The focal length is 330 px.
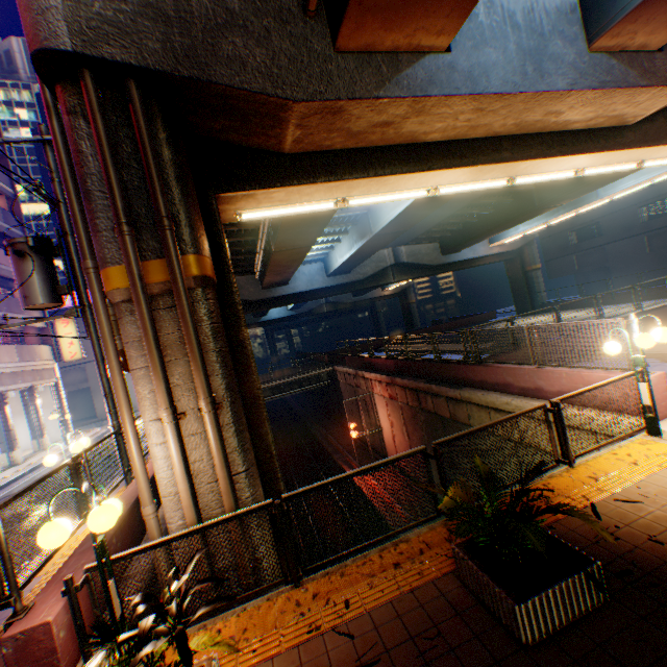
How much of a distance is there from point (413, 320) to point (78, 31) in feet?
190

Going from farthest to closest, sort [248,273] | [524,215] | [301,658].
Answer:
[248,273]
[524,215]
[301,658]

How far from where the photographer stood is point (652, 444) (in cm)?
598

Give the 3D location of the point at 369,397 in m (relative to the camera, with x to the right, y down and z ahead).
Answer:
(2.47, 4.41, 22.94)

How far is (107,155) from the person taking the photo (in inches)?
183

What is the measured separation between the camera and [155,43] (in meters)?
4.61

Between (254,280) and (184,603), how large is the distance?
25062mm

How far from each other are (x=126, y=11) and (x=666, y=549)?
9.56 meters

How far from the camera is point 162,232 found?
479 centimetres

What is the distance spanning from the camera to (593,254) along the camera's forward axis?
38625 mm

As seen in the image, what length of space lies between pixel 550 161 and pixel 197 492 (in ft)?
34.9

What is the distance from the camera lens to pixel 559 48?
6512 millimetres

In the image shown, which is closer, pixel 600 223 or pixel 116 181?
pixel 116 181

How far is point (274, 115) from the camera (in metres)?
5.39

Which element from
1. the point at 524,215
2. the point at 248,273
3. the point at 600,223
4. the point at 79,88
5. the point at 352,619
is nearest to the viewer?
the point at 352,619

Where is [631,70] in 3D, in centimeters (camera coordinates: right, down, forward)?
(625, -552, 700)

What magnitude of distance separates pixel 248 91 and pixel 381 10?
225 centimetres

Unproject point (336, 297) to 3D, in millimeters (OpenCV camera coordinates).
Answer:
(432, -5960, 55281)

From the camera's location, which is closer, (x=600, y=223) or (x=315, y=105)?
(x=315, y=105)

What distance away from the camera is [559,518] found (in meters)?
4.71

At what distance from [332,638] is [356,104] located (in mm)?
7348

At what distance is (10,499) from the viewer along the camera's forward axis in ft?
14.7
